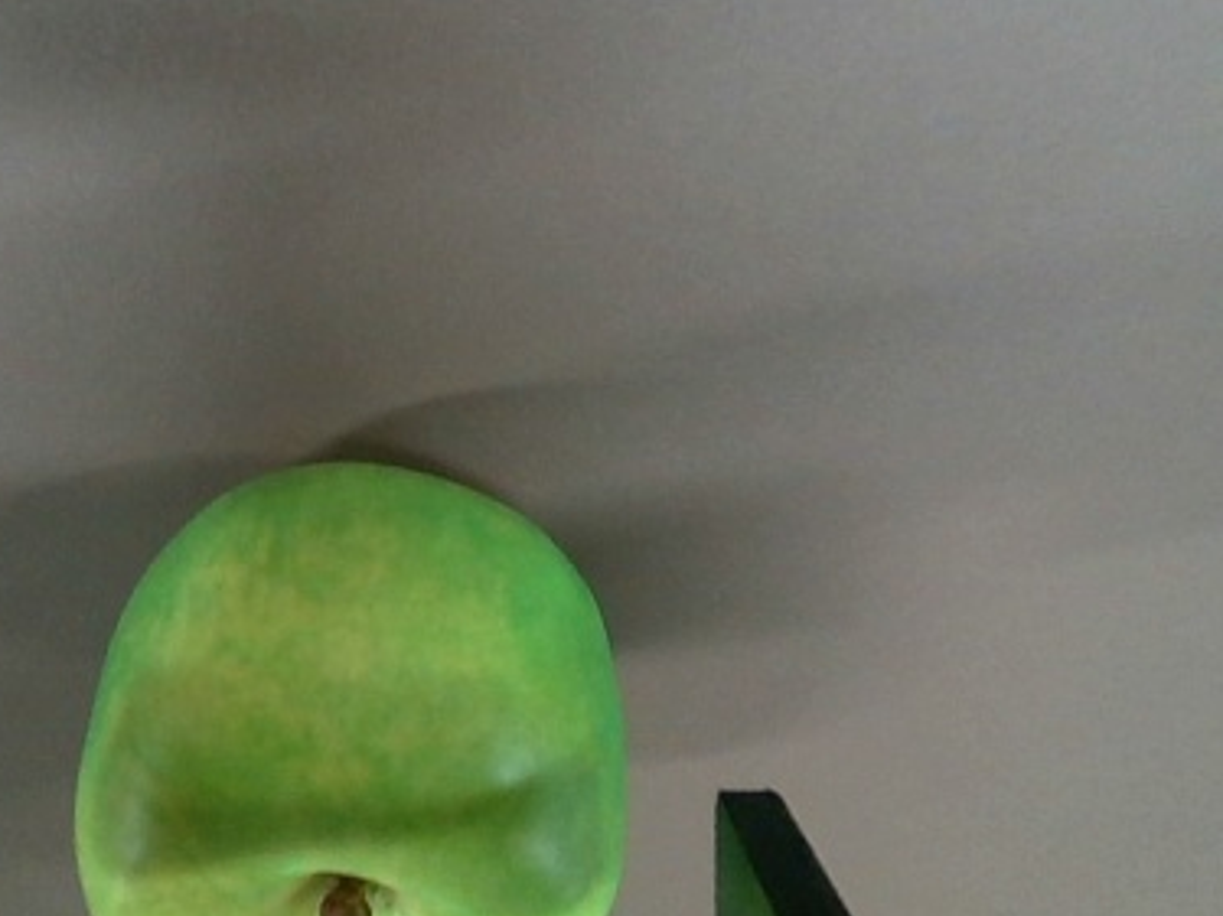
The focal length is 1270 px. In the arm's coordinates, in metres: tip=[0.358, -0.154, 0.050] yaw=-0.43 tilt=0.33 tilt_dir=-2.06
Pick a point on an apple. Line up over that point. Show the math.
Apple: pixel (350, 793)
Where the gripper would land: (345, 819)
Error right in the image ≈ 0.001 m
Error up in the image ≈ 0.006 m
Image right, in the arm's axes = (cos(yaw), sin(yaw)) = (cos(-0.43), sin(-0.43)) = (0.909, -0.417)
Image up, in the arm's axes = (-sin(yaw), cos(yaw)) = (0.417, 0.909)
Move = error right × image right + error up × image up = 0.001 × (0.909, -0.417) + 0.006 × (0.417, 0.909) = (0.003, 0.005) m
Target = tip + move = (0.358, -0.154) + (0.003, 0.005) = (0.361, -0.149) m
Distance to move = √(0.003² + 0.005²) = 0.006 m
Lined up already (within 0.02 m)? 0.006 < 0.02, so yes
